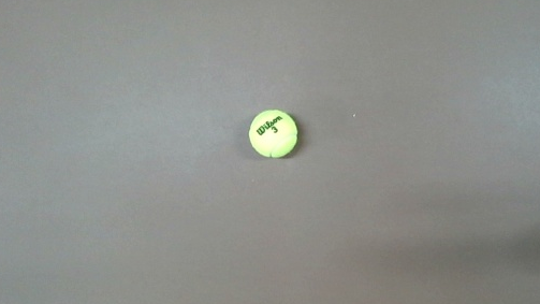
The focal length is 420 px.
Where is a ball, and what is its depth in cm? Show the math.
Pixel: (274, 127)
Edge pixels: (249, 133), (296, 133)
Apparent size = 296 − 249 = 47 px
Physical size ≈ 6.6 cm
Depth = focal length × physical size ÷ apparent size = 420 × 6.6 ÷ 47 = 59.0 cm
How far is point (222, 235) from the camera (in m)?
0.654
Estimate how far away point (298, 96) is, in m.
0.630
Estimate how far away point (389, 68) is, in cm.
62.1
